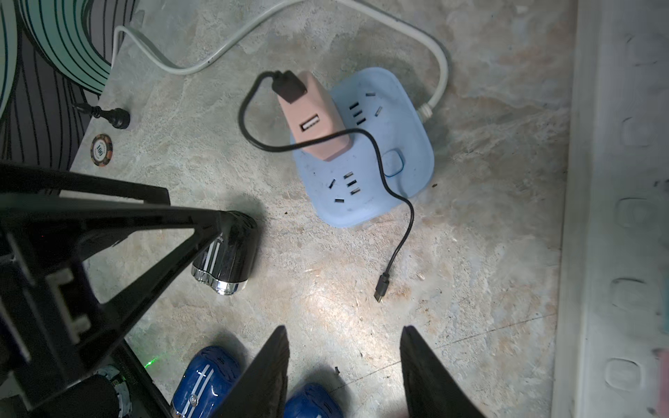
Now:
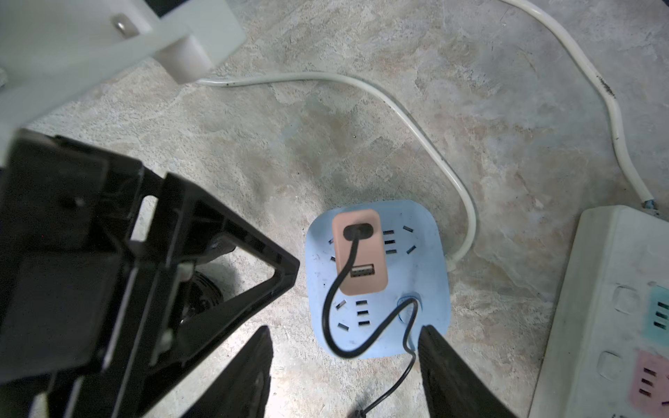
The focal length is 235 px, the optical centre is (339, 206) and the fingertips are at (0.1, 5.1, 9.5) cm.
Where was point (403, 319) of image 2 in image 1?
[387, 173]
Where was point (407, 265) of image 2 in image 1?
[378, 127]
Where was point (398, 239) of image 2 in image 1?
[364, 107]
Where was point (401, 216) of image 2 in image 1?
[360, 86]
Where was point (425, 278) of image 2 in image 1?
[398, 131]
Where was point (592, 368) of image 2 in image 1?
[613, 143]
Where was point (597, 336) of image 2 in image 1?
[611, 105]
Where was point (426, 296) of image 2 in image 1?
[405, 147]
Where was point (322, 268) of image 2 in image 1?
[309, 160]
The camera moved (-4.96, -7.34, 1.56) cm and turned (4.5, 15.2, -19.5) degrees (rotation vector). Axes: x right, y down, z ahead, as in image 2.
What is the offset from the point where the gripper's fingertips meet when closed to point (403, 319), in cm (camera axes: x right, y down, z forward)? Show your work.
Match in image 1: (387, 173)
Lens distortion: small, but non-square pixels can throw off triangulation
Depth by eye ~ 15.5 cm
Right of the camera ~ 4.2 cm
Down from the camera ~ 6.9 cm
From the fingertips = (right, down, depth) - fingertips = (4.2, 6.9, 15.5) - (0.1, 5.1, 9.5) = (4.1, 1.8, 6.0) cm
Would closing now pinch that exact spot? no
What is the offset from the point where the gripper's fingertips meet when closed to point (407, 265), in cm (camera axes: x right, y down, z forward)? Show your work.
Match in image 1: (378, 127)
Lens distortion: small, but non-square pixels can throw off triangulation
Depth by eye ~ 16.2 cm
Right of the camera ~ 4.7 cm
Down from the camera ~ 3.8 cm
From the fingertips = (right, down, depth) - fingertips = (4.7, 3.8, 16.2) - (0.1, 5.1, 9.5) = (4.6, -1.3, 6.7) cm
Would closing now pinch that exact spot? no
